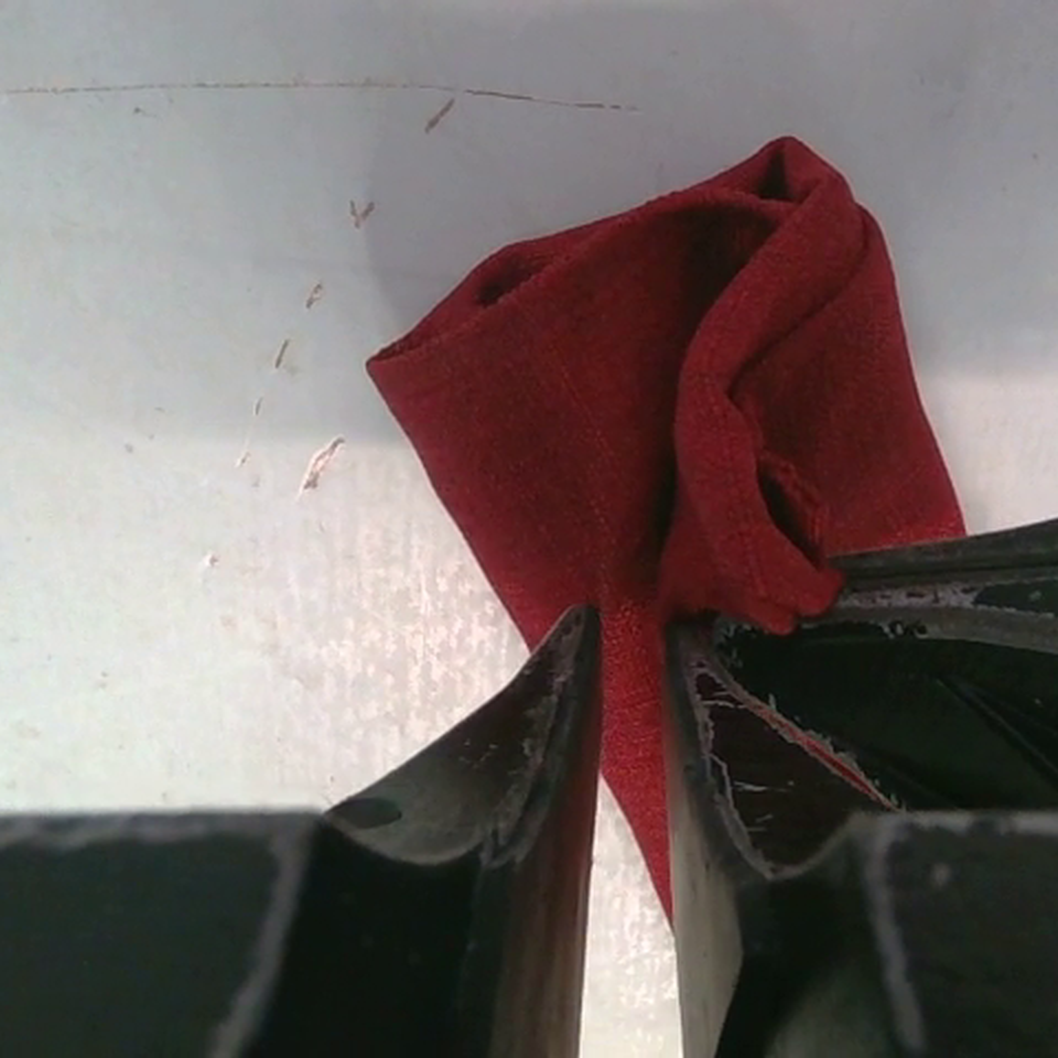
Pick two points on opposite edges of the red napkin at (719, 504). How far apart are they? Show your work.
Actual size ≈ 7.4 cm
Edges: (513, 619), (916, 395)
Size in pixels = √((916 - 513)² + (619 - 395)²) = 461 px
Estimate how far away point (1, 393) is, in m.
0.15
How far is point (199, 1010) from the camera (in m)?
0.03
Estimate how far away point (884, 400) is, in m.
0.15
